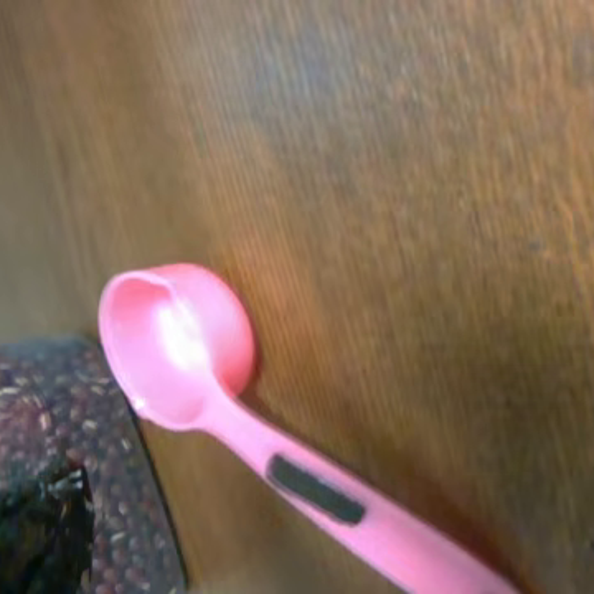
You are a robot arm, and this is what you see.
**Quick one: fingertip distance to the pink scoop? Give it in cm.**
10.0 centimeters.

